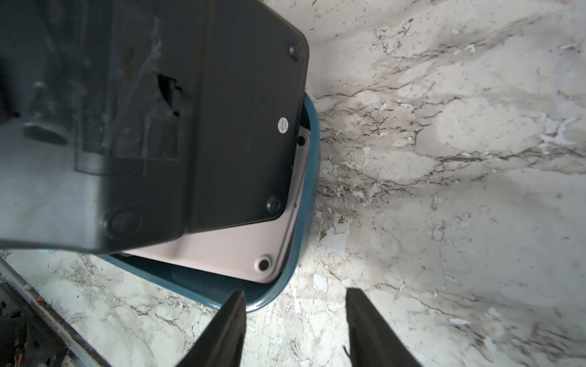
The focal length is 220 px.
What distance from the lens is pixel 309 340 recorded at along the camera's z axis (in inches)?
7.39

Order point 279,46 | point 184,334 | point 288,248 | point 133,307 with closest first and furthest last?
point 279,46
point 288,248
point 184,334
point 133,307

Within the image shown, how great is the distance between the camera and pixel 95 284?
28.3 centimetres

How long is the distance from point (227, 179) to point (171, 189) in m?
0.026

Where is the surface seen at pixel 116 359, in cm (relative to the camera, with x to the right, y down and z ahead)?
(-20.6, 19.2, 25.2)

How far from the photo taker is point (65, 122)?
5.4 cm

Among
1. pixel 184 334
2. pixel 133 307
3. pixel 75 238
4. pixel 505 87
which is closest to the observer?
pixel 75 238

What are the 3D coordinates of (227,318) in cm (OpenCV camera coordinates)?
(-2.3, 4.5, 7.7)

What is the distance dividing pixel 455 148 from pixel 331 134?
0.102 m

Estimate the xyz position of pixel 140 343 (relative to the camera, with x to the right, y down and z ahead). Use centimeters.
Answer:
(-17.4, 16.9, 24.5)

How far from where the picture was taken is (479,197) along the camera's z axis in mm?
165

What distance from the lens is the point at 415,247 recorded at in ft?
0.569

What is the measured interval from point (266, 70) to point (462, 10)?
0.205 m

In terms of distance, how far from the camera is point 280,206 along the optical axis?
0.443 ft

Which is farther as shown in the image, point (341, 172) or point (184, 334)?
point (184, 334)

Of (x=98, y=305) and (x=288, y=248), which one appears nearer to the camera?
(x=288, y=248)

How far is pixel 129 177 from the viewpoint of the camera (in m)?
0.061

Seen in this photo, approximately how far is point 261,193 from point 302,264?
10.8cm

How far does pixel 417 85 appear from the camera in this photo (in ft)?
0.632

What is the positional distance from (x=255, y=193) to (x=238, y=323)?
0.178ft

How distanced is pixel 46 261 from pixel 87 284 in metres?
0.107

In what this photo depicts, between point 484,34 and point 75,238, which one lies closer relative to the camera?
point 75,238

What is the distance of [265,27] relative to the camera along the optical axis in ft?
0.330
